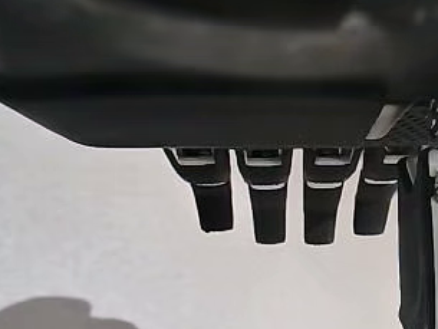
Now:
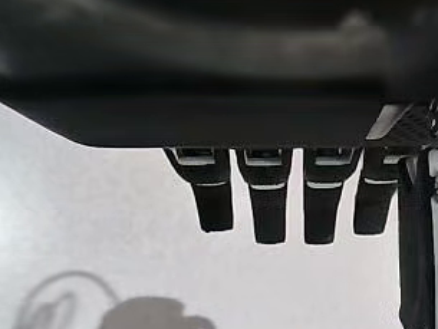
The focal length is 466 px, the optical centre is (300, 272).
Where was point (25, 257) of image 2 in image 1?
out of view
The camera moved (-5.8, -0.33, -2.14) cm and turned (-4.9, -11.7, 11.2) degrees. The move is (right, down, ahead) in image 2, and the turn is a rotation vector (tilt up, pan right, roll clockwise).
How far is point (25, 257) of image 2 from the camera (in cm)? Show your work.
Match in image 1: out of view, so can't triangulate
Estimated depth: about 57.6 cm
